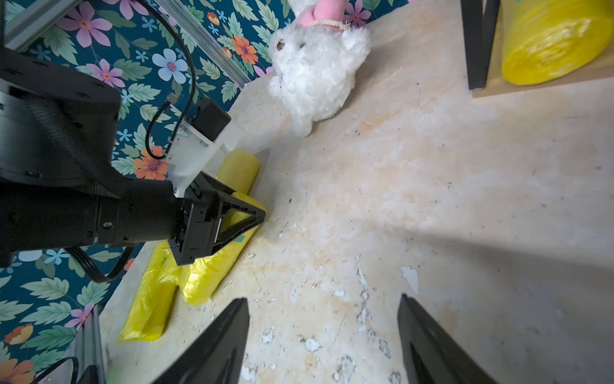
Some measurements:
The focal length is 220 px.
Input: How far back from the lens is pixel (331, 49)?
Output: Around 26.4 cm.
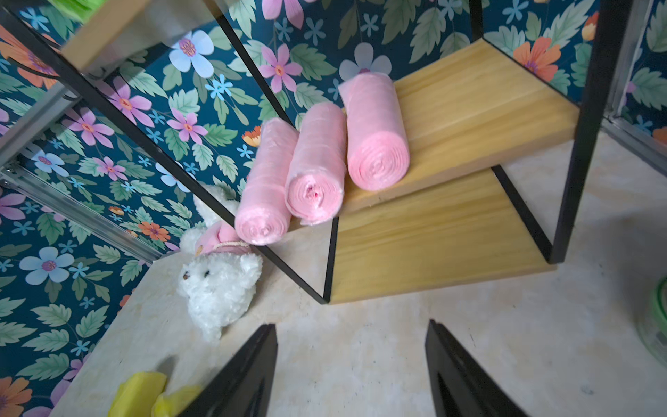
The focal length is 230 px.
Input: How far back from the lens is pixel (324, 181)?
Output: Around 18.0 cm.
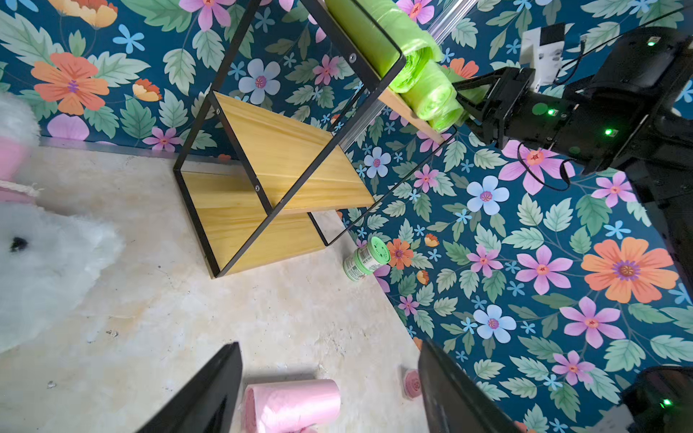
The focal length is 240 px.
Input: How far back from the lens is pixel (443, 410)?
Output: Around 8.0 cm.
